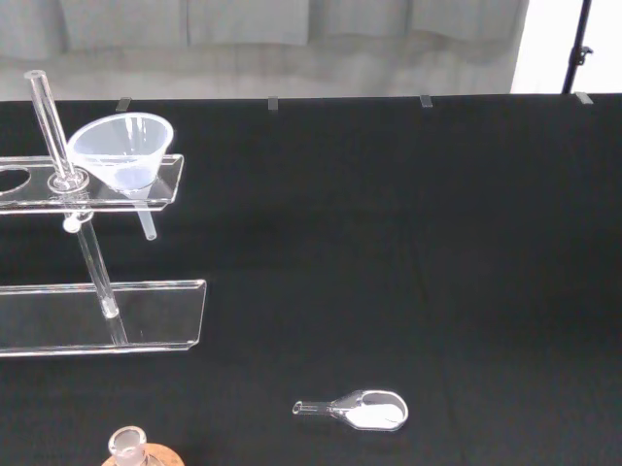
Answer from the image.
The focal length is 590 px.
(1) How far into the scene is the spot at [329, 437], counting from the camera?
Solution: Maybe 546 mm.
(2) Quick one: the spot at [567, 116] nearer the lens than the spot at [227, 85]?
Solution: Yes
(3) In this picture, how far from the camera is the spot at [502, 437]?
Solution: That's 548 mm.
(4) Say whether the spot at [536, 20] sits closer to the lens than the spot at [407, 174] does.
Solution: No
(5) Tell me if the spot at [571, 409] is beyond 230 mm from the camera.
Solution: Yes
